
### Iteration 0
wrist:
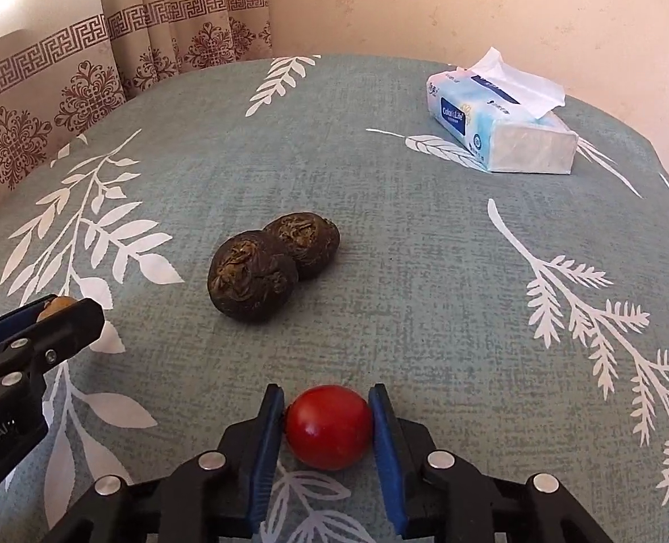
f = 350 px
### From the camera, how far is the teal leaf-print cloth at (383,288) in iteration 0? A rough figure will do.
7 inches


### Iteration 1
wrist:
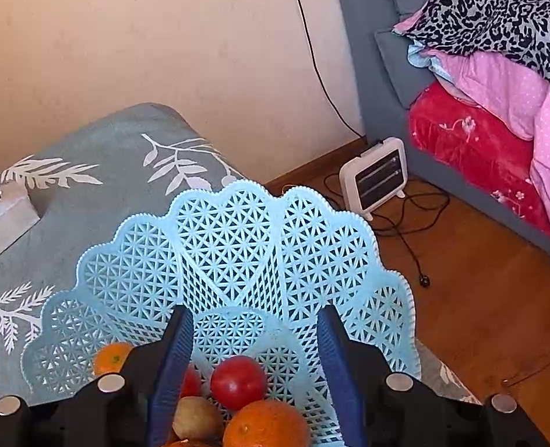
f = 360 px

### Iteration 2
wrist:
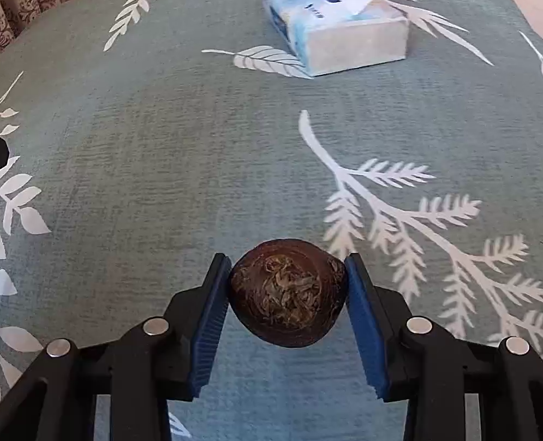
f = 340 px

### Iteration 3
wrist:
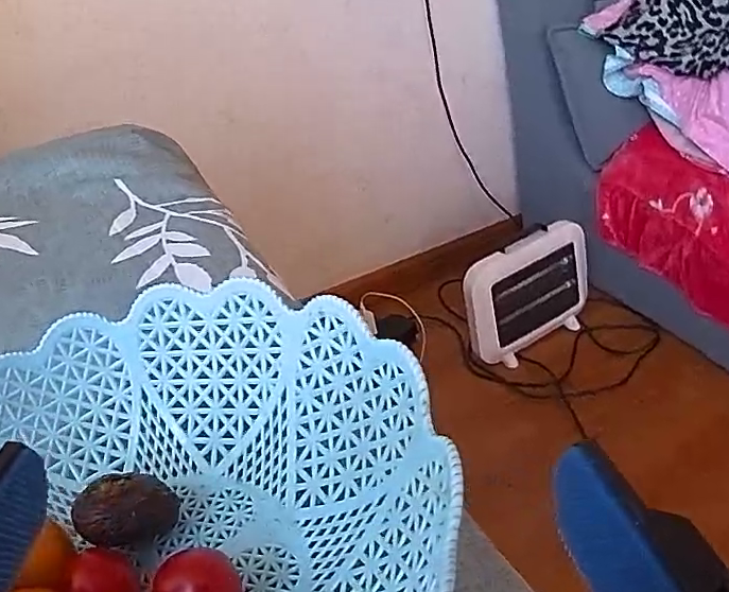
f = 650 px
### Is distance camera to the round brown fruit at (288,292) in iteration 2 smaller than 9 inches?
yes

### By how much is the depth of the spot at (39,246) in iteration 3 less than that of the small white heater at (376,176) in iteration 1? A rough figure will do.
33 inches

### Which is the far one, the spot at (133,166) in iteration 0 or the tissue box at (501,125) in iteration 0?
the spot at (133,166) in iteration 0

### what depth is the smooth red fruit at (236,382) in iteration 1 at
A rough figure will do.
6 inches

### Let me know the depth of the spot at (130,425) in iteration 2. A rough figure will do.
2 inches

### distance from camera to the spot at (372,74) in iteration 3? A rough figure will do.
55 inches

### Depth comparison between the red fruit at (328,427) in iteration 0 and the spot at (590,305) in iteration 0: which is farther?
the spot at (590,305) in iteration 0

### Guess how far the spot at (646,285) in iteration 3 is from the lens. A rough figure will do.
53 inches

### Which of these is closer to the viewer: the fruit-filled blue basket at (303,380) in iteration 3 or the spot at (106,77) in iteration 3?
the fruit-filled blue basket at (303,380) in iteration 3

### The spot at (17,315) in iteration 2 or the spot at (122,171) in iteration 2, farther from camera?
the spot at (122,171) in iteration 2

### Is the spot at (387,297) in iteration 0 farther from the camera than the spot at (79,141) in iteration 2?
no

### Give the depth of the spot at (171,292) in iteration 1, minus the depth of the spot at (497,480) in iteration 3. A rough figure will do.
-36 inches

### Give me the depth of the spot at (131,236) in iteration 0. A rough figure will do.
8 inches

